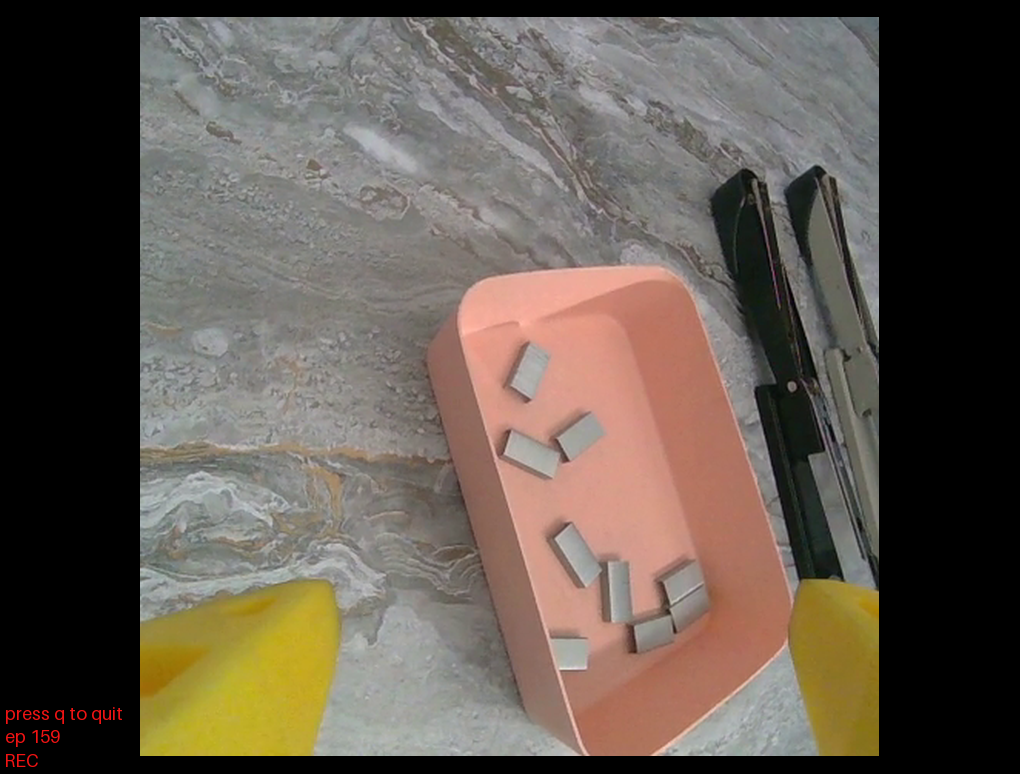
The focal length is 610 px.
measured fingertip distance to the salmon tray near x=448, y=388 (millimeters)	146
